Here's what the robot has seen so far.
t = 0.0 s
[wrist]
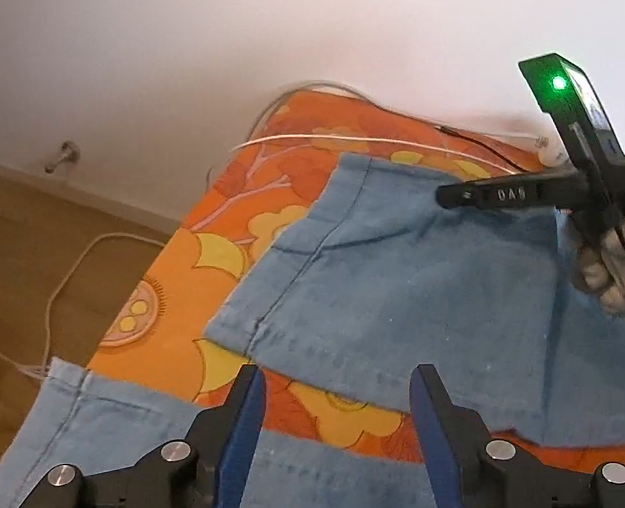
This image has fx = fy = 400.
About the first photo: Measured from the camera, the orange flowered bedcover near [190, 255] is twenty-seven centimetres away.
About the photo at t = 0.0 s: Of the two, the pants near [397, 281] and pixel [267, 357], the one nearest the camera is pixel [267, 357].
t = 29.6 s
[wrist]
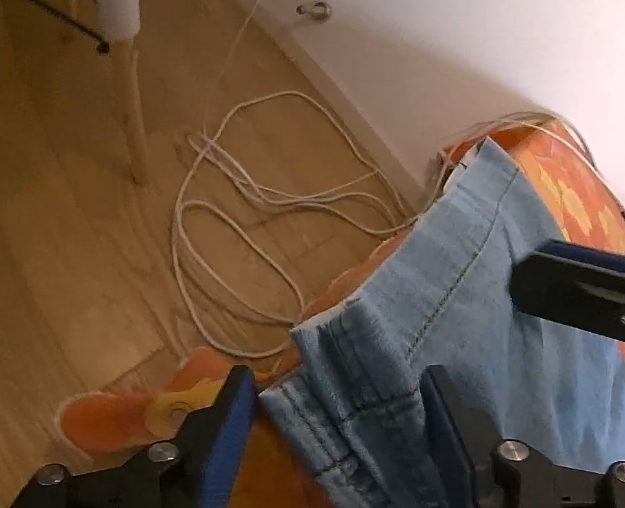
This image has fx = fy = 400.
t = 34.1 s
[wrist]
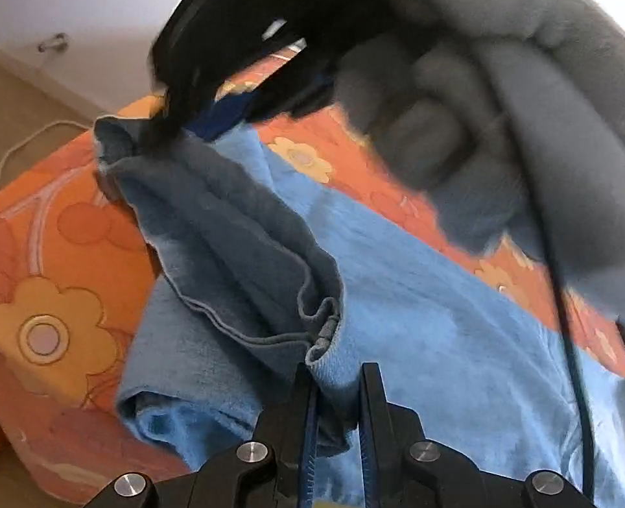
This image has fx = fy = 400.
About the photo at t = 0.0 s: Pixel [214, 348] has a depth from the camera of twenty-two centimetres.
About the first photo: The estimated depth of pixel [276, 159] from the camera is thirty-six centimetres.
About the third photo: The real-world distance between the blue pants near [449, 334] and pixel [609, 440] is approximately twenty-seven centimetres.
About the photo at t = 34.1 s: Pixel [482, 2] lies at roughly eight centimetres from the camera.
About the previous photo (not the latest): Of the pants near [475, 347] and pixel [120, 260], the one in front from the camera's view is the pants near [475, 347].
